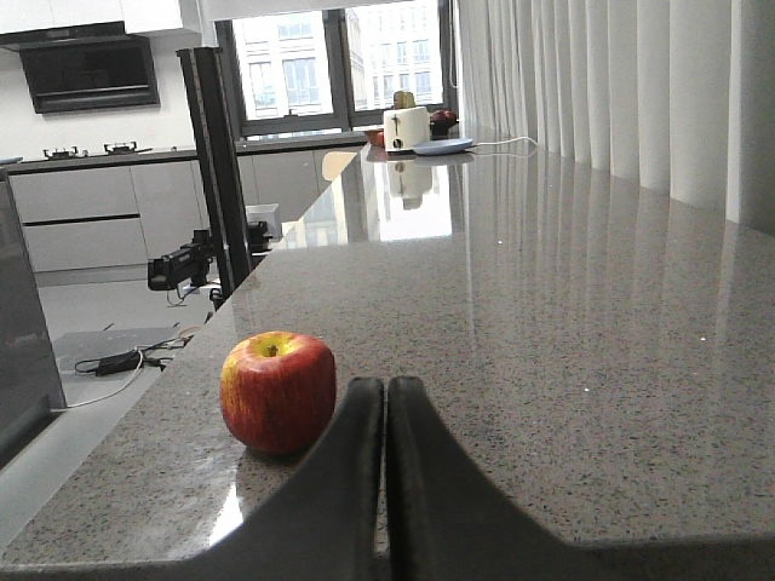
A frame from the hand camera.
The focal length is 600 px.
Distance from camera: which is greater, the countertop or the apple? countertop
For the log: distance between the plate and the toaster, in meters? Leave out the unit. 0.2
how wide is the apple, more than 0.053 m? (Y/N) Y
